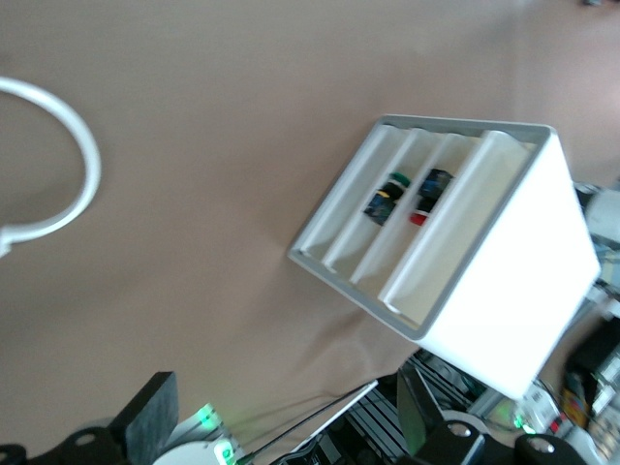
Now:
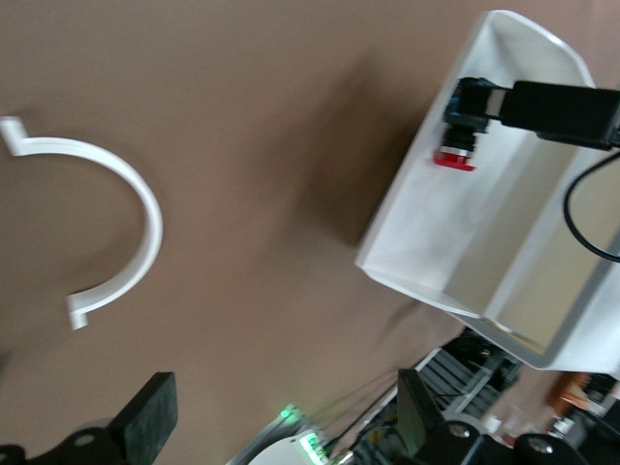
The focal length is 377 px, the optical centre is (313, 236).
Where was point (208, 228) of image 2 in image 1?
[144, 196]
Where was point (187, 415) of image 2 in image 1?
[96, 386]
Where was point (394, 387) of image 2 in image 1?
[325, 417]
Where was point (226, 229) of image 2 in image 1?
[160, 201]
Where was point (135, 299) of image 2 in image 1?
[63, 247]
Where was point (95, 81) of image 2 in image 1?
[62, 48]
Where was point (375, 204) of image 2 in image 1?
[308, 213]
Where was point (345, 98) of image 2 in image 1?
[282, 110]
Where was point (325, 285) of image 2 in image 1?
[254, 281]
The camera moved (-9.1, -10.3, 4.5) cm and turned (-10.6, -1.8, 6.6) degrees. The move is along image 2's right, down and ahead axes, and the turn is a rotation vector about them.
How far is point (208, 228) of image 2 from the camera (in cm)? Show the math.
Same point in image 1: (144, 196)
Lens distortion: small
Corrected for the turn = (144, 196) rotated by (10.6, 1.8, -6.6) degrees = (145, 144)
Shift in y = 144 - 228 = -84 px
Pixels from centre = 144 - 236 = -92 px
Depth = (focal length * move down - pixels from centre * move ahead) / shift = (377 * (-10.3) - (-92) * 4.5) / (-84) = (-3883.1 - (-414)) / (-84) = -3469.1 / (-84) = 41.3 cm
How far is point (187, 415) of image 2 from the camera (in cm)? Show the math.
Same point in image 1: (96, 386)
Lens distortion: small
Corrected for the turn = (96, 386) rotated by (10.6, 1.8, -6.6) degrees = (137, 329)
Shift in y = 329 - 415 = -86 px
Pixels from centre = 329 - 236 = 93 px
Depth = (focal length * move down - pixels from centre * move ahead) / shift = (377 * (-10.3) - 93 * 4.5) / (-86) = (-3883.1 - 418.5) / (-86) = -4301.6 / (-86) = 50.0 cm
